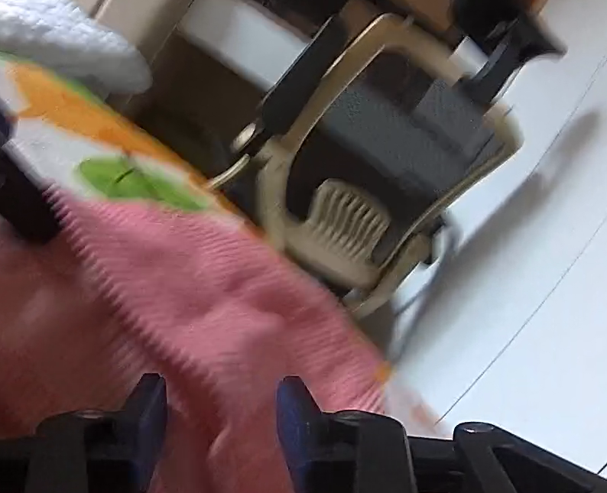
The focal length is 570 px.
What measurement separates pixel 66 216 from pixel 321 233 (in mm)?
976

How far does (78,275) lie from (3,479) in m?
0.089

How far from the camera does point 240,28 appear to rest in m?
1.458

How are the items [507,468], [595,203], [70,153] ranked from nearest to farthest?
[507,468]
[70,153]
[595,203]

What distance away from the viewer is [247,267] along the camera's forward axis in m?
0.236

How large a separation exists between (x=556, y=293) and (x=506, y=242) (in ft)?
0.900

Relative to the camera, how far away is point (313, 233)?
112.5cm

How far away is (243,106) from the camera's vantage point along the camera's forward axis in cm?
167.4

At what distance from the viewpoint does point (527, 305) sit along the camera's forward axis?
37.53 inches

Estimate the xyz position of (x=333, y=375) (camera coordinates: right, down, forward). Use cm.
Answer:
(1.3, 5.1, 22.4)

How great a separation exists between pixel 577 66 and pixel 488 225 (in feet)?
1.592

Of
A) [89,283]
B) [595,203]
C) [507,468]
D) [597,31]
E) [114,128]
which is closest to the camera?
[507,468]

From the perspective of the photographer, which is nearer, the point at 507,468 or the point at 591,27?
the point at 507,468

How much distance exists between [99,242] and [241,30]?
1420 mm

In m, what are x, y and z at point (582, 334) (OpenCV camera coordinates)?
(0.421, 0.126, 0.772)

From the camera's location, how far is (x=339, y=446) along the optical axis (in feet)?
0.318

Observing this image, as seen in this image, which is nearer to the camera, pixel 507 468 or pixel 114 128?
pixel 507 468

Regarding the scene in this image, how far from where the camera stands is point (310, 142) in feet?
3.562

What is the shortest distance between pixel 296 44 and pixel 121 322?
1.425 meters

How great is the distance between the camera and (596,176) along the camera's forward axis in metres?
0.965

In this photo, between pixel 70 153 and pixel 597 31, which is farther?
pixel 597 31

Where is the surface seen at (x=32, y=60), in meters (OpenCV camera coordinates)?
(-0.408, -0.292, 0.771)

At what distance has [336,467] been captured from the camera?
0.093 m
